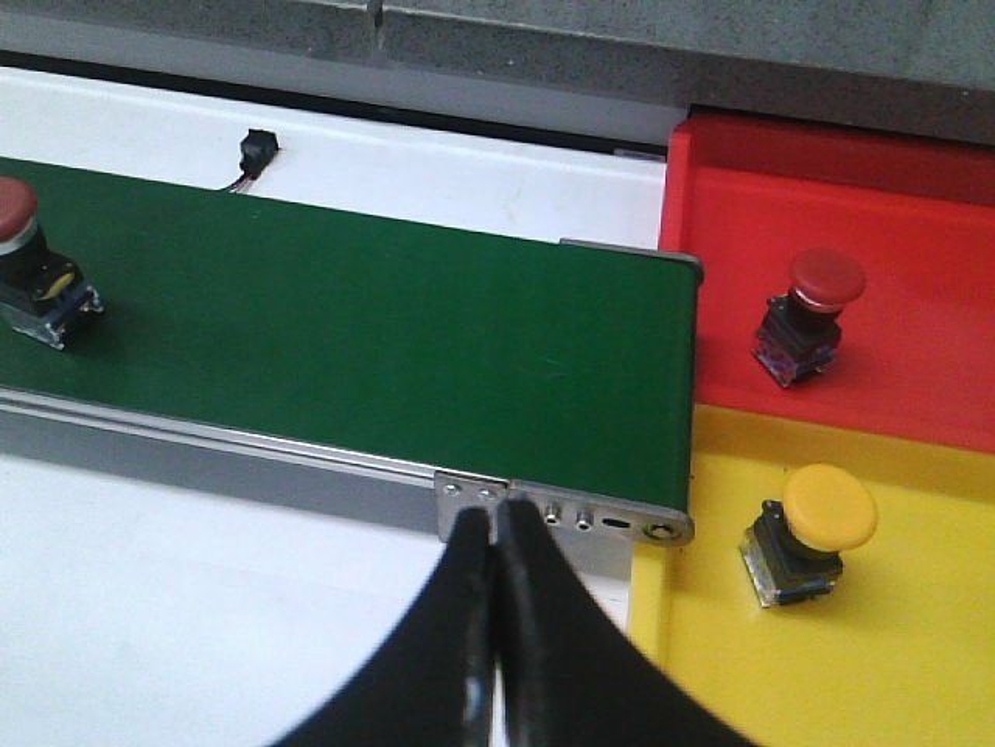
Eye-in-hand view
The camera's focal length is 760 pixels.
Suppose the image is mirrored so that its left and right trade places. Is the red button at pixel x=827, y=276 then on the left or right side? left
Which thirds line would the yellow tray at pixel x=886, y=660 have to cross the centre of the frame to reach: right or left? left
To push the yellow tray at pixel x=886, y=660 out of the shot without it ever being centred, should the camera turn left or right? left
